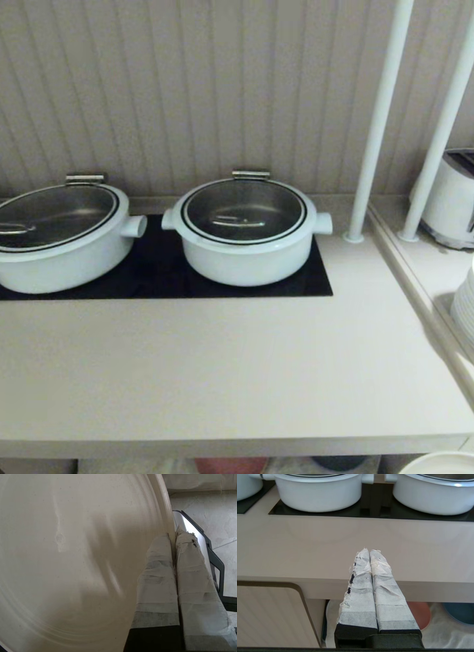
**What's the camera depth reading for the spot at pixel (190, 485)?**
72.2cm

**What's the camera depth reading for the spot at pixel (177, 475)?**
67.2cm

**What's the camera depth reading for the spot at pixel (211, 476)?**
64.0cm

**What's the camera depth reading for the spot at pixel (225, 481)?**
73.9cm

**What's the camera depth reading for the spot at pixel (178, 502)?**
106.7cm

**What's the camera depth reading for the spot at pixel (203, 497)?**
100.6cm

**Estimate the distance from the camera to the spot at pixel (231, 559).**
99.0cm

